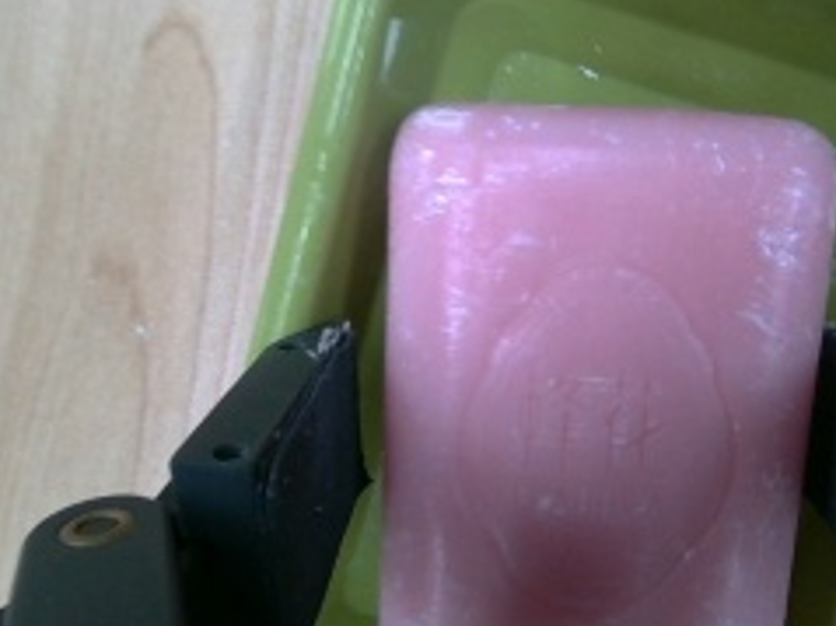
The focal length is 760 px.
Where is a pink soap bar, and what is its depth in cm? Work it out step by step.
Position in the image: (613, 236)
Edges: (386, 404), (805, 423)
Size in the image = √((805 - 386)² + (423 - 404)²) = 419 px
Actual size ≈ 4.5 cm
Depth = focal length · actual size / size in the image = 760 · 4.5 / 419 = 8.2 cm
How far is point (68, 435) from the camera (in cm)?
13.9
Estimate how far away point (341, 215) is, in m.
0.094
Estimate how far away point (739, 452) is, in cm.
7.9
